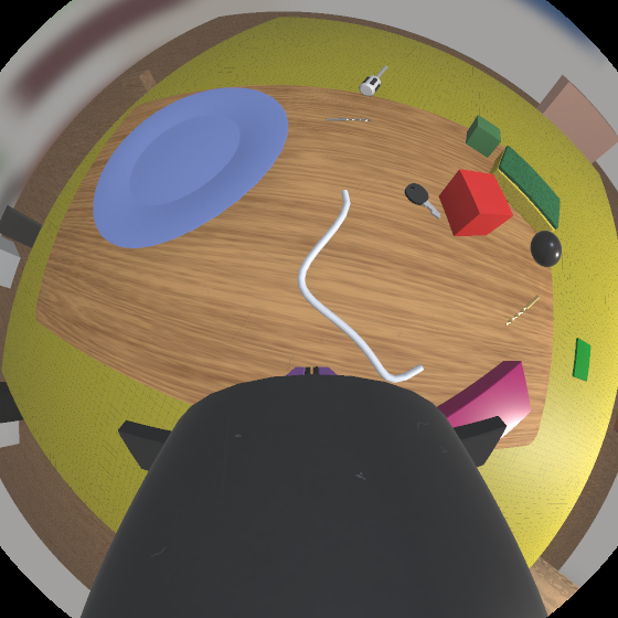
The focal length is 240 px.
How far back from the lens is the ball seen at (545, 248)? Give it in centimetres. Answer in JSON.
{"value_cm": 16.7}
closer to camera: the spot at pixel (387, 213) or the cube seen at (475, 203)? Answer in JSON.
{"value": "cube seen at (475, 203)"}
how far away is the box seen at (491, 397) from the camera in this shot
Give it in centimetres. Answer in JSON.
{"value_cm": 15.0}
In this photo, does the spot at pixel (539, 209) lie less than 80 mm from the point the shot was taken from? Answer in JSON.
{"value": false}
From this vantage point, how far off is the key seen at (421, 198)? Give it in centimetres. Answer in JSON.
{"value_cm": 20.4}
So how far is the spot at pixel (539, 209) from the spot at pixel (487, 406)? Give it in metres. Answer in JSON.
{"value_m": 0.236}
